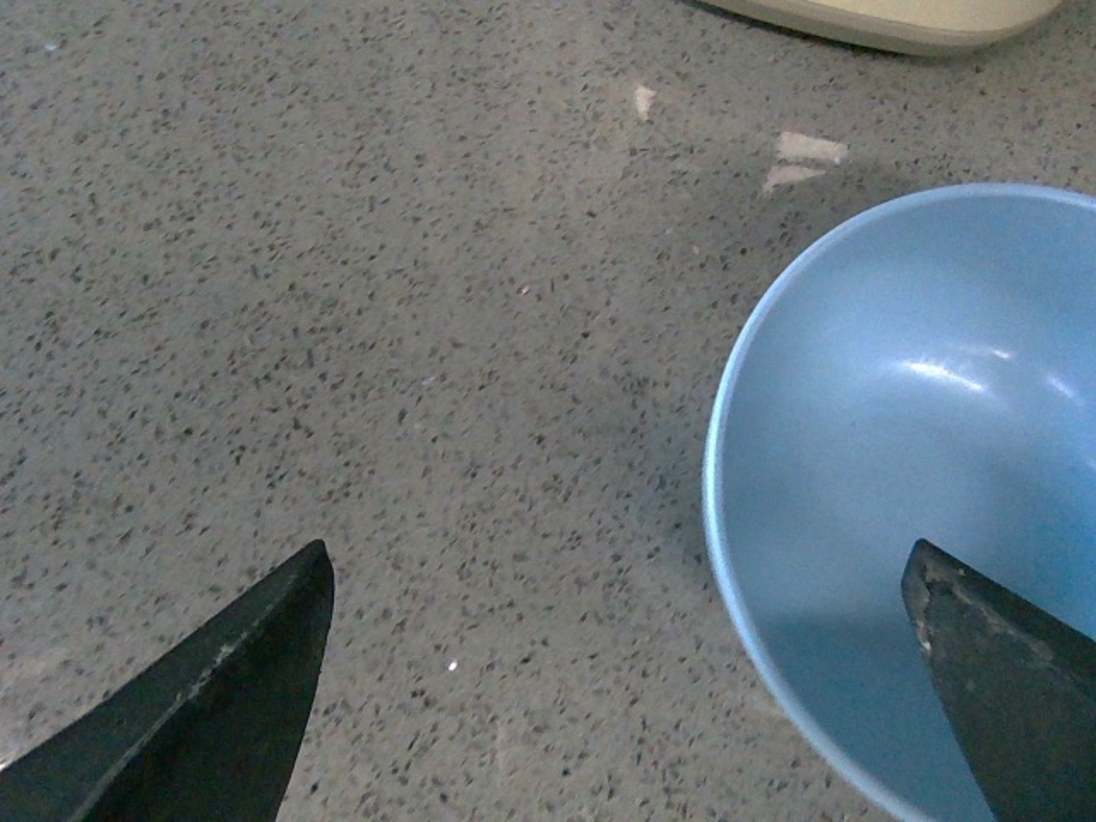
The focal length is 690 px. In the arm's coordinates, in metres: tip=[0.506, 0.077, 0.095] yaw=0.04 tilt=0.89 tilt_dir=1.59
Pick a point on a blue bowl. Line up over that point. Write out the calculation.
Blue bowl: pixel (908, 398)
Where the gripper would land: (569, 614)
Gap right in the image: about 0.092 m
Gap up in the image: about 0.057 m
Image right, in the arm's axes = (cos(yaw), sin(yaw)) = (cos(0.04), sin(0.04)) = (0.999, 0.040)
Image up, in the arm's axes = (-sin(yaw), cos(yaw)) = (-0.040, 0.999)
Move = gap right * image right + gap up * image up = 0.092 * (0.999, 0.040) + 0.057 * (-0.040, 0.999) = (0.090, 0.061) m
New position = tip + move = (0.506, 0.077) + (0.090, 0.061) = (0.596, 0.138) m
Distance to move = sqrt(0.090^2 + 0.061^2) = 0.109 m
Already lined up (within 0.02 m)? 0.109 >= 0.02, so no
